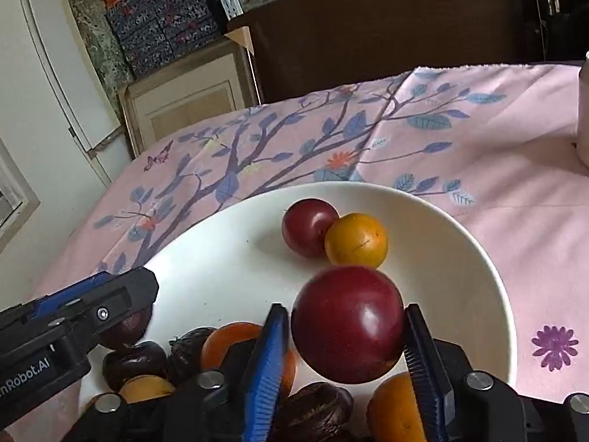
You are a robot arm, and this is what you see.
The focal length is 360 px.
Toward the dark red plum: does the white plate at pixel (464, 253) go closer to the camera or farther from the camera?
closer
With the white plate at pixel (464, 253) as the goal, is the required motion of the dark red plum to the left or to the right in the image?
right
Relative to the photo, should the dark red plum be pushed down or up so it arrives at the white plate at pixel (464, 253)?
up
Given a maximum jaw aperture of 50 mm, is the dark red plum too wide to be grasped between the jaws? Yes or no?
no
